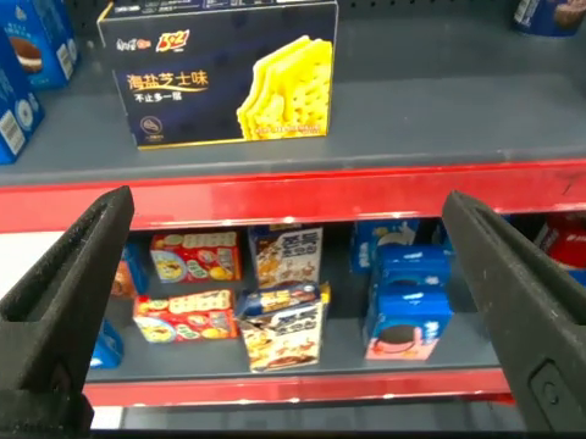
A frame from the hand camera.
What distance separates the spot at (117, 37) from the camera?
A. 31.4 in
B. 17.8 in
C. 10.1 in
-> C
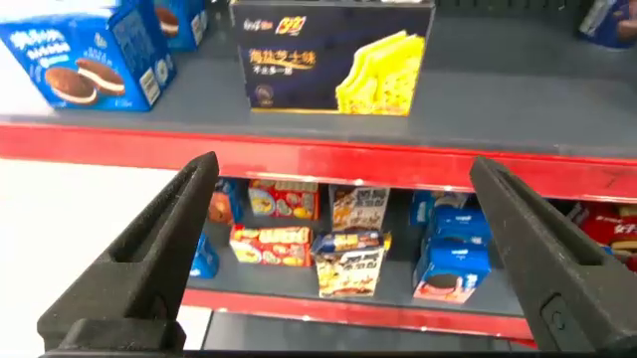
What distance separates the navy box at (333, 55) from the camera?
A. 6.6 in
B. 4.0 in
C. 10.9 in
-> C
